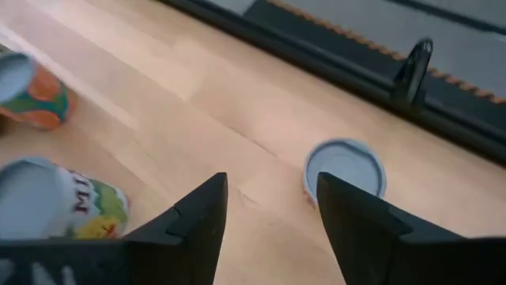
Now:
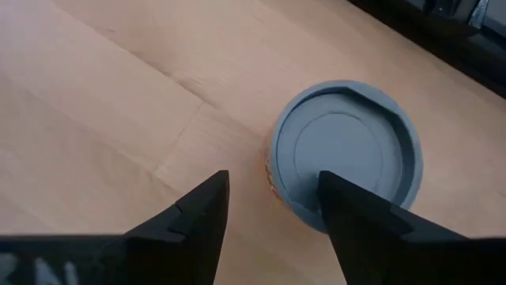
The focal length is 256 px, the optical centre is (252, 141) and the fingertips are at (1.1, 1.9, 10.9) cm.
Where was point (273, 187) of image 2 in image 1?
[307, 196]
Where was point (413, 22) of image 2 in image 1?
[386, 104]
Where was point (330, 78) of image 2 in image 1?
[334, 135]
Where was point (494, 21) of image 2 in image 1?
[432, 102]
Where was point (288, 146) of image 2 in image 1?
[314, 174]
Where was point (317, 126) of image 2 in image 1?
[328, 161]
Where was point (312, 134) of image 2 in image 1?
[326, 166]
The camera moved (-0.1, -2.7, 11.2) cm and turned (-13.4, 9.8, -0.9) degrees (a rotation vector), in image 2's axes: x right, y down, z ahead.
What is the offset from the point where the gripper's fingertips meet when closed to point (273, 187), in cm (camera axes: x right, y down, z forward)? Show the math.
Match in image 1: (307, 196)
Lens distortion: small
With the camera's turn undone = (307, 196) rotated by (13.4, -9.8, 0.9) degrees = (261, 135)
Shift in y = 135 - 187 = -52 px
Pixels from centre = 135 - 141 = -6 px
Depth = (focal length × move down - pixels from centre × move ahead) / shift = (256 × (-2.7) - (-6) × 11.2) / (-52) = (-691.2 - (-67.2)) / (-52) = -624 / (-52) = 12.0 cm
Right of the camera = (x - centre x) × depth / focal length = (273 - 252) × 12.0 / 256 = 1.0 cm
Down from the camera = (y - centre y) × depth / focal length = (187 - 141) × 12.0 / 256 = 2.2 cm
Offset = (right, down, depth) - fingertips = (1.0, 2.2, 12.0) - (1.1, 1.9, 10.9) = (-0.1, 0.3, 1.1) cm
Would closing now pinch that exact spot? maybe
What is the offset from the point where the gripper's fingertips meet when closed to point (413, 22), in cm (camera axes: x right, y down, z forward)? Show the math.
Match in image 1: (386, 104)
Lens distortion: small
With the camera's turn undone = (386, 104) rotated by (13.4, -9.8, 0.9) degrees = (341, 46)
Shift in x = 341 - 413 = -72 px
Pixels from centre = 341 - 252 = 89 px
Depth = (focal length × move right - pixels from centre × move ahead) / shift = (256 × (-0.1) - 89 × 11.2) / (-72) = (-25.6 - 996.8) / (-72) = -1022.4 / (-72) = 14.2 cm
Right of the camera ≈ 9.1 cm
Down from the camera ≈ -6.7 cm
Offset = (right, down, depth) - fingertips = (9.1, -6.7, 14.2) - (1.1, 1.9, 10.9) = (8.0, -8.6, 3.3) cm
Would closing now pinch that exact spot? no
